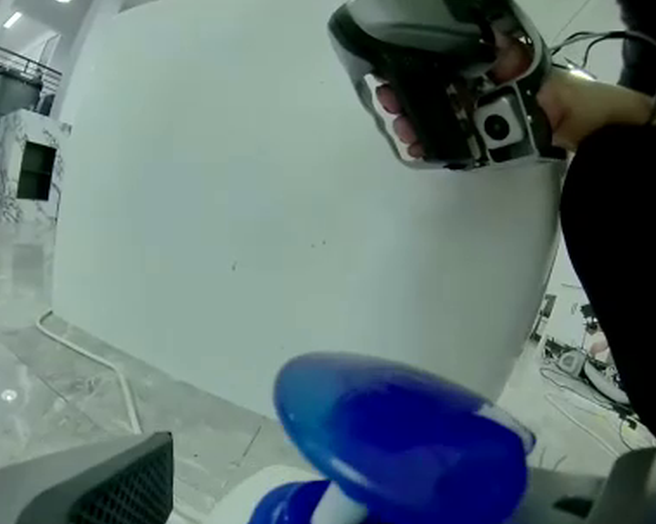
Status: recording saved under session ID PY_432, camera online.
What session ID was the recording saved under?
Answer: PY_432
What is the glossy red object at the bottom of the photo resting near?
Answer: The glossy object is blue, not red.
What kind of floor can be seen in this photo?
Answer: The floor is made of shiny grey tiles.
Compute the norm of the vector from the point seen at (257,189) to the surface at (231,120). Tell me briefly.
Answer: 3.7 inches or so.
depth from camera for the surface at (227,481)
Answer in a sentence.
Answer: I'd estimate 6.5 inches.
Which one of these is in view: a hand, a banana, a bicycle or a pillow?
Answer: Hand
